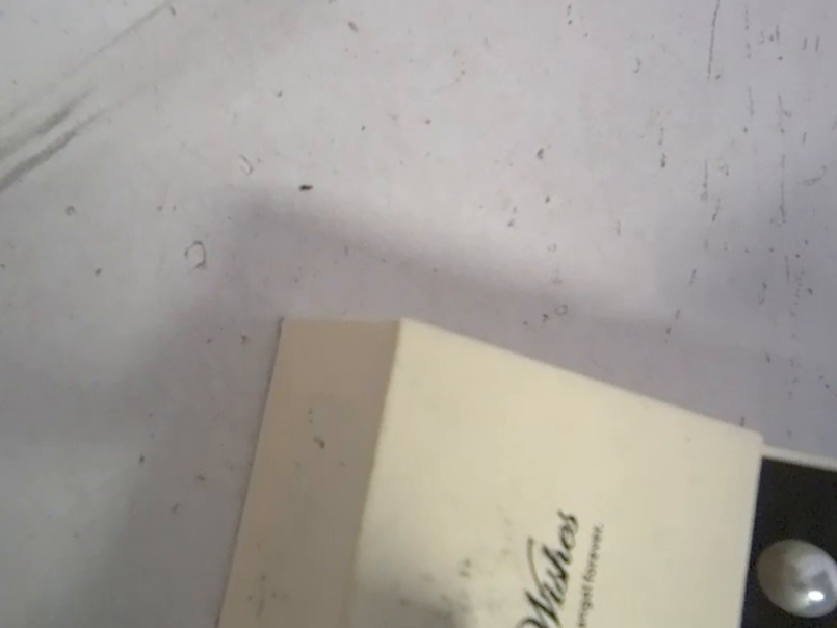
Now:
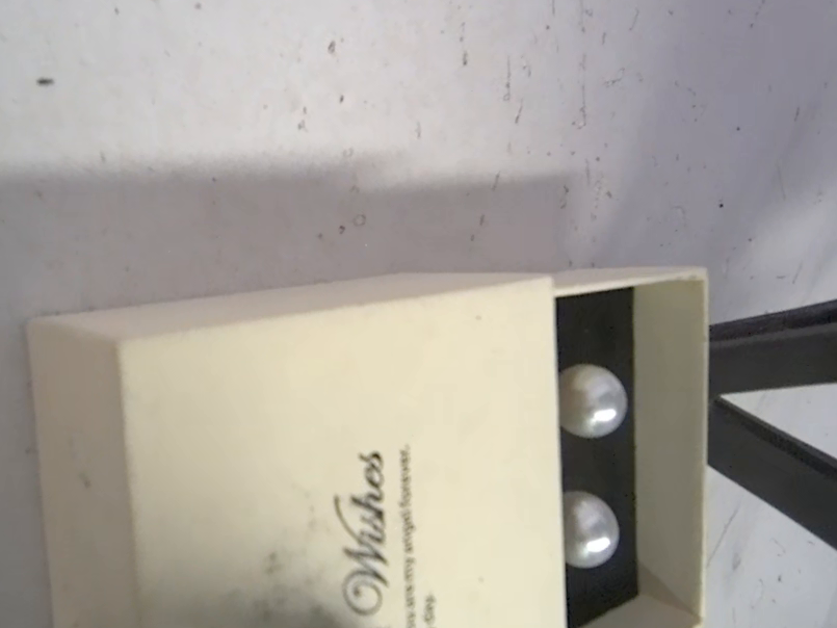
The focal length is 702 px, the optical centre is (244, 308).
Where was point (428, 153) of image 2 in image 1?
[627, 248]
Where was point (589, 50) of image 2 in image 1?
[787, 149]
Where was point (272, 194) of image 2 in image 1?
[484, 284]
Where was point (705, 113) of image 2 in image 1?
out of view
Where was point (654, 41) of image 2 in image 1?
out of view
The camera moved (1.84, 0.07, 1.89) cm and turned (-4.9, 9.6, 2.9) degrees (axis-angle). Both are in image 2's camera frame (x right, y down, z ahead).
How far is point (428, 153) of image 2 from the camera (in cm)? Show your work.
Same point in image 1: (627, 248)
Lens distortion: small, but non-square pixels can throw off triangulation
Estimated depth ≈ 14.7 cm
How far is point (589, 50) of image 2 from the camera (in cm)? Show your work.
Same point in image 1: (787, 149)
Lens distortion: small, but non-square pixels can throw off triangulation
Estimated depth ≈ 17.7 cm
